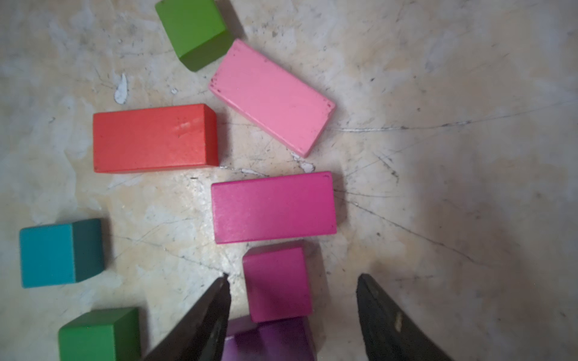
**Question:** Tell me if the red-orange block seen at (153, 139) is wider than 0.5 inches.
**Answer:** Yes.

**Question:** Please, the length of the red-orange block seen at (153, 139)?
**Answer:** The overall length of the red-orange block seen at (153, 139) works out to 2.5 inches.

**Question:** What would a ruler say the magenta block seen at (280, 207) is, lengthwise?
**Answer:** The real-world length of the magenta block seen at (280, 207) comes to approximately 2.4 inches.

